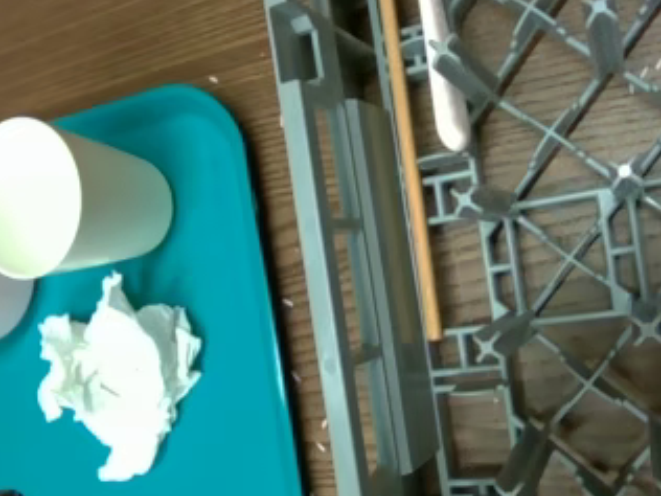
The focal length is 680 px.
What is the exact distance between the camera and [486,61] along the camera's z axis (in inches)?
12.56

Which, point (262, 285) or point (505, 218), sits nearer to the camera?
point (505, 218)

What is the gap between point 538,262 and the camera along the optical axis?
30.7 centimetres

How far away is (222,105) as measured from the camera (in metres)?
0.368

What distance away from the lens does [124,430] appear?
390 mm

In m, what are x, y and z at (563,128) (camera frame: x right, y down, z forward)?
(0.104, -0.053, 0.301)

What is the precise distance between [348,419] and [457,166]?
0.135 metres

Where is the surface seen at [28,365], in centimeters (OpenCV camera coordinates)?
(-19.8, 7.7, 44.8)

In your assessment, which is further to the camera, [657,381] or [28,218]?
[28,218]

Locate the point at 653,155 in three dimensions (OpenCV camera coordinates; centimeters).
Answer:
(13.8, -3.9, 28.5)

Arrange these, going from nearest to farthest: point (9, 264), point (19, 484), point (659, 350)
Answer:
point (659, 350), point (9, 264), point (19, 484)

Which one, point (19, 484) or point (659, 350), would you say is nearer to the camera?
point (659, 350)

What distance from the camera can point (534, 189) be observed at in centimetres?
30.9

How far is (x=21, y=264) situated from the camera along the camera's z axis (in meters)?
0.337

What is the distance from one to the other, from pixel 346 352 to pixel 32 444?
29.9cm

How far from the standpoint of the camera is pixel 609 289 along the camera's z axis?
293 millimetres

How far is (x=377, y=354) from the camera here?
273 mm

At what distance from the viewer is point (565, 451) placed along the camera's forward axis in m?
0.304

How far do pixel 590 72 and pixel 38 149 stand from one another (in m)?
0.261

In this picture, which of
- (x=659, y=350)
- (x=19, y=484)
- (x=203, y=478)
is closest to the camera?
(x=659, y=350)

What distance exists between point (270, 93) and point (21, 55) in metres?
0.189

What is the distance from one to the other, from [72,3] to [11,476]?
1.021 ft

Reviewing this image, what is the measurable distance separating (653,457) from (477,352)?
0.087m
